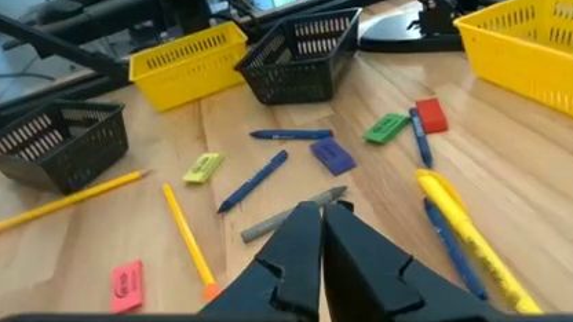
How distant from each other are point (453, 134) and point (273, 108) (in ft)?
0.666

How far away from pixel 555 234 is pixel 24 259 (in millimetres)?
406

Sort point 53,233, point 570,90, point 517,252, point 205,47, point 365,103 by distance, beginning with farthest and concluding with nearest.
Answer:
point 205,47, point 365,103, point 53,233, point 570,90, point 517,252

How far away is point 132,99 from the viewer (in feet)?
2.112

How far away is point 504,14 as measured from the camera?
1.433 feet

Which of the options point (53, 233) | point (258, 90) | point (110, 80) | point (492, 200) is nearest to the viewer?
point (492, 200)

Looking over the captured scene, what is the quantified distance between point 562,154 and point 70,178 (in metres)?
0.432

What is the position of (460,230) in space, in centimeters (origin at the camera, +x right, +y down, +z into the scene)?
(10.7, 4.3, 27.9)

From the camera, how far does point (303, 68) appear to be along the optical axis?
452 mm

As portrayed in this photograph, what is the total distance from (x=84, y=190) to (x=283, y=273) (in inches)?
16.62

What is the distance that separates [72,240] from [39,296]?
0.061 metres

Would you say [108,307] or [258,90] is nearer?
[108,307]

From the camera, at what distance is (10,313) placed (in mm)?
333

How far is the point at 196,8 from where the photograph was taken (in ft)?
2.206

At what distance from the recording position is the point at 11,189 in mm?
505

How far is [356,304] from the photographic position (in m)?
0.077

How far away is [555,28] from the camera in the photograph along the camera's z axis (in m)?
0.438

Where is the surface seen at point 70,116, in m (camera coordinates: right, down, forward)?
(-0.268, -0.056, 0.550)

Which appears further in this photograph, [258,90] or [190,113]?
[190,113]

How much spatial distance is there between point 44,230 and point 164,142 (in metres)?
0.151

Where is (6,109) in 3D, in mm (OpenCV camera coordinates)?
(-454, -84, 713)

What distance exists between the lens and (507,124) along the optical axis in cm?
36.7

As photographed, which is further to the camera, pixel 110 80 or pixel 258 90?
pixel 110 80
